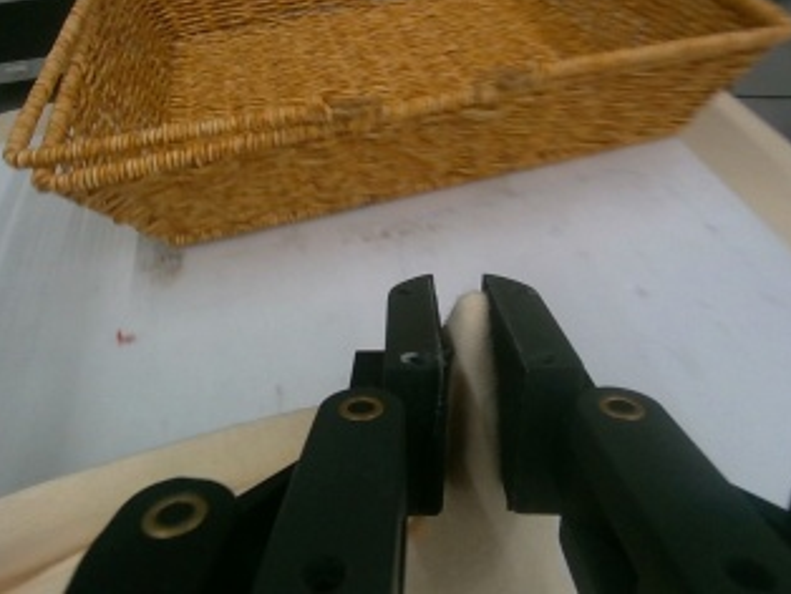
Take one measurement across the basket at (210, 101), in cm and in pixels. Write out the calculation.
True size ≈ 37.5 cm
Edges: (18, 117), (688, 117)
Size in the image = 688 - 18 = 670 px
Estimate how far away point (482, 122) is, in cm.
29.1
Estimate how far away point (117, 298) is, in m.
0.302
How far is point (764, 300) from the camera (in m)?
0.276
